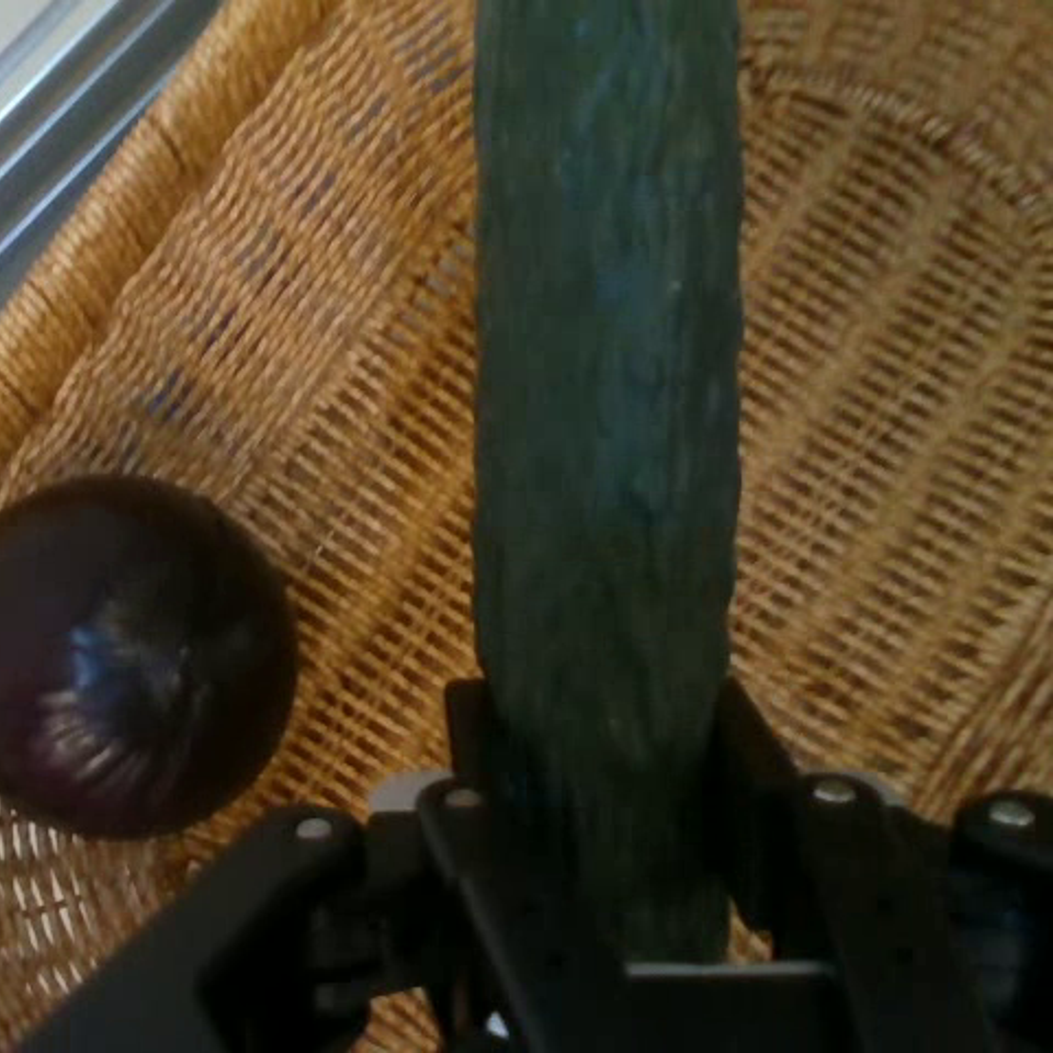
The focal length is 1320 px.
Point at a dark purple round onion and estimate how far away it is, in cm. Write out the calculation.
Location: (115, 654)
Opposite edges: (56, 826), (175, 486)
Apparent span = √((175 - 56)² + (826 - 486)²) = 360 px
Real span ≈ 7.5 cm
Distance from the camera = focal length · real span / apparent span = 1320 · 7.5 / 360 = 27.5 cm
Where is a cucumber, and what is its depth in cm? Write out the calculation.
Location: (608, 439)
Opposite edges: (477, 480), (738, 480)
Apparent span = 738 - 477 = 261 px
Real span ≈ 3.0 cm
Distance from the camera = focal length · real span / apparent span = 1320 · 3.0 / 261 = 15.2 cm
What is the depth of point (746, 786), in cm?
14.4
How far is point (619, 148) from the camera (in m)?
0.14
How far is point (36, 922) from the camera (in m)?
0.30
